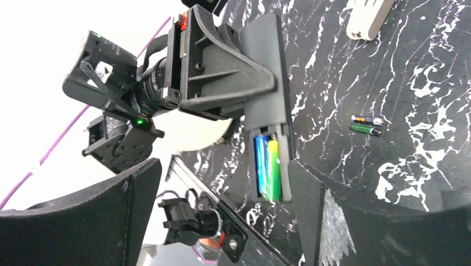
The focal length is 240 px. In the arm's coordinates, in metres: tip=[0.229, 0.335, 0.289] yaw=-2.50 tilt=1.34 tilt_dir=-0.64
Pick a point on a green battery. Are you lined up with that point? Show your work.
Green battery: at (274, 177)
Where the gripper would land, going straight down: (266, 170)
Error right in the picture ~ 0.006 m
Error up in the picture ~ -0.006 m
Picture right, in the arm's axes = (cos(yaw), sin(yaw)) = (cos(-2.50), sin(-2.50)) = (-0.801, -0.598)
Picture up, in the arm's axes = (-sin(yaw), cos(yaw)) = (0.598, -0.801)
Move = error right * picture right + error up * picture up = 0.006 * (-0.801, -0.598) + (-0.006) * (0.598, -0.801) = (-0.008, 0.001) m
Goal = tip + move = (0.229, 0.335) + (-0.008, 0.001) = (0.221, 0.336) m
Length of the move = sqrt((-0.008)**2 + 0.001**2) = 0.008 m
Lined up (within 0.02 m)? 0.008 < 0.02, so yes
